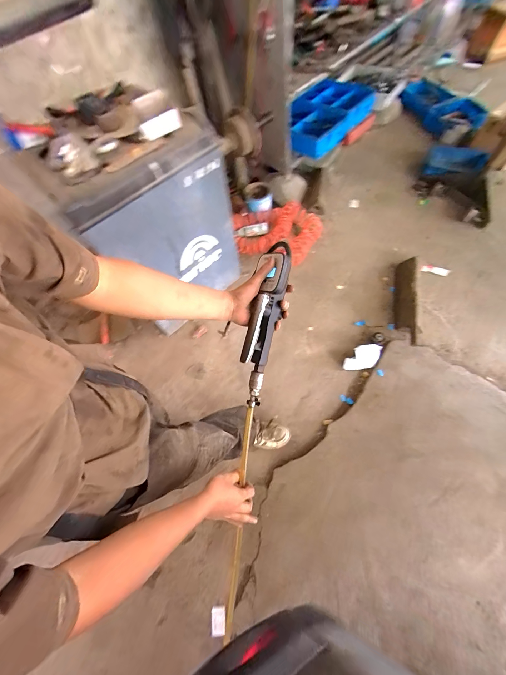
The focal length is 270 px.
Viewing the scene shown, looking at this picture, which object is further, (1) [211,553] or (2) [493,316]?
(2) [493,316]

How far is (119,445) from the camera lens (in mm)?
440

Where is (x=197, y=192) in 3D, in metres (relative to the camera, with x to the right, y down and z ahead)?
(-0.208, -0.540, 0.998)

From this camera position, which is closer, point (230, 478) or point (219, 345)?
point (230, 478)

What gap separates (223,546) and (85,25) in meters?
2.280

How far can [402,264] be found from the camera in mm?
1505

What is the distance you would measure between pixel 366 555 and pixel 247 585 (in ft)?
1.464

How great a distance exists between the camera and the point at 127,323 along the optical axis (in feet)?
4.735

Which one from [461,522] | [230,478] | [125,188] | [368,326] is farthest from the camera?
[368,326]

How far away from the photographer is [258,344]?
0.549 metres

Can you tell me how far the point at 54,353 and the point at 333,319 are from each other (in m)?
1.305

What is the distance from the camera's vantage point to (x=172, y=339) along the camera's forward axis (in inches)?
54.93

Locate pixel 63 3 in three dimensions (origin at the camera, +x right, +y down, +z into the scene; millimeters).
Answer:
(-523, -920, 735)

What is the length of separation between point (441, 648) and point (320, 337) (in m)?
1.165

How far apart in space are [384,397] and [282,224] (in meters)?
1.147

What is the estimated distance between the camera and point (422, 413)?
1161 millimetres

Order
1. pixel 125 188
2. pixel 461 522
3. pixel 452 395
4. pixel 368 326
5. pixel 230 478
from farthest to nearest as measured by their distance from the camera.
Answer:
pixel 368 326
pixel 452 395
pixel 461 522
pixel 125 188
pixel 230 478

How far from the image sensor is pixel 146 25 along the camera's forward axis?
1.311 metres

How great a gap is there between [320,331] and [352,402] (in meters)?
0.383

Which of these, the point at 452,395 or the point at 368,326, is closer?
the point at 452,395

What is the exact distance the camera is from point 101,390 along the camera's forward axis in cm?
44.2

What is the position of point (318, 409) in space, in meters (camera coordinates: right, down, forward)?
(0.299, 0.330, 1.218)

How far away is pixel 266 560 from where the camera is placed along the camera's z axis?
0.994 meters
